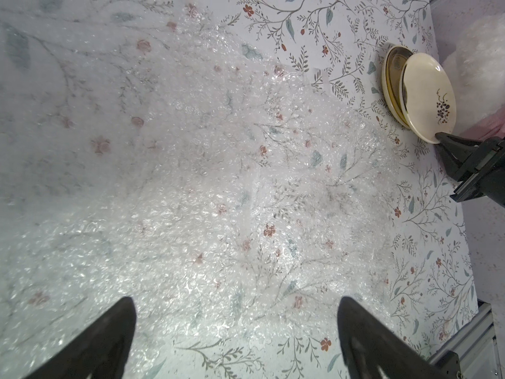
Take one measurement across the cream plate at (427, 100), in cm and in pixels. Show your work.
Physical size ≈ 16.1 cm
Edge pixels: (419, 53), (435, 143)
Size in pixels = sqrt((435 - 419)^2 + (143 - 53)^2) = 91 px
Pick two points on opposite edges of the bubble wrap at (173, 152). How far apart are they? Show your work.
Physical size ≈ 28.7 cm
Edge pixels: (173, 32), (173, 337)
Size in pixels = 337 - 32 = 305 px
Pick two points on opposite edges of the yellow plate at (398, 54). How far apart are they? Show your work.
Physical size ≈ 13.2 cm
Edge pixels: (394, 116), (398, 45)
Size in pixels = sqrt((398 - 394)^2 + (116 - 45)^2) = 71 px
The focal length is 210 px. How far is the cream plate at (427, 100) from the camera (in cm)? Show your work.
Distance = focal length * physical size / size in pixels = 210 * 16.1 / 91 = 37.2 cm
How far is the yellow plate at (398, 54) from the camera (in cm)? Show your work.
Distance = focal length * physical size / size in pixels = 210 * 13.2 / 71 = 39.0 cm
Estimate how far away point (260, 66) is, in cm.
26.8
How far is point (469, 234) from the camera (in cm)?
51.8
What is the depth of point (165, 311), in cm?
19.9
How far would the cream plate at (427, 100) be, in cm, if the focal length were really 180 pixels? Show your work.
Distance = focal length * physical size / size in pixels = 180 * 16.1 / 91 = 31.8 cm
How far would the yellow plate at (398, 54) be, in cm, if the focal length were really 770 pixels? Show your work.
Distance = focal length * physical size / size in pixels = 770 * 13.2 / 71 = 143.2 cm
